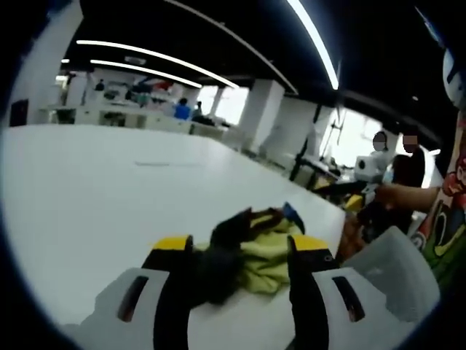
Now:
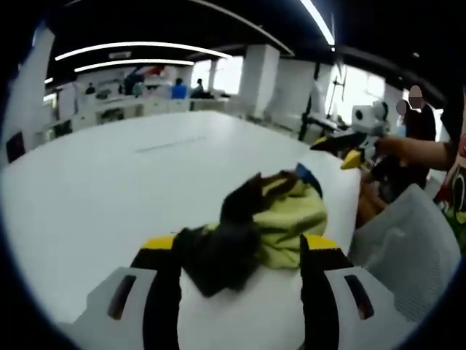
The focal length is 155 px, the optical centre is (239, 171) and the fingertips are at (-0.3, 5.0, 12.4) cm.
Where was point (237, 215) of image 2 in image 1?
[226, 241]
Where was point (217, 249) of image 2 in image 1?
[206, 268]
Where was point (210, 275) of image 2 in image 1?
[197, 290]
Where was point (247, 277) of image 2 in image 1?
[228, 296]
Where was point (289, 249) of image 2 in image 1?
[268, 276]
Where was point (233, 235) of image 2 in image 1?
[221, 258]
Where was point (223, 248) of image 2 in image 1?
[211, 267]
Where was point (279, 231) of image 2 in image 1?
[261, 260]
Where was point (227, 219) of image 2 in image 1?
[217, 243]
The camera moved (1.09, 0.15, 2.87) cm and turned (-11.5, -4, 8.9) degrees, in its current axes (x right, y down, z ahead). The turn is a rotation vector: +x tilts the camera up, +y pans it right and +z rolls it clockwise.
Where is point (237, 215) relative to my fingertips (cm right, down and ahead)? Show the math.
In image 1: (226, 241)
Lens distortion: small
Without the rotation = (226, 241) rotated by (11.5, 4, -8.9) degrees = (245, 207)
Parallax in x = 245 - 237 = 8 px, too small to triangulate
Estimated depth ~ 17.2 cm
Right of the camera = (x - centre x) * depth / focal length = (237 - 239) * 17.2 / 155 = -0.2 cm
Down from the camera = (y - centre y) * depth / focal length = (215 - 171) * 17.2 / 155 = 4.9 cm
Offset = (right, down, depth) - fingertips = (-0.2, 4.9, 17.2) - (-0.3, 5.0, 12.4) = (0.1, -0.1, 4.8) cm
Would closing now pinch that exact spot? no
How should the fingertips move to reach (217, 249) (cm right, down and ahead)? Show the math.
In image 1: (206, 268)
Lens distortion: too large to triangulate
Estimated depth ~ 14.4 cm
Right of the camera ~ -2.2 cm
Down from the camera ~ 8.1 cm
Offset = (right, down, depth) - fingertips = (-2.2, 8.1, 14.4) - (-0.3, 5.0, 12.4) = (-1.9, 3.1, 2.0) cm
Would closing now pinch that exact spot? no
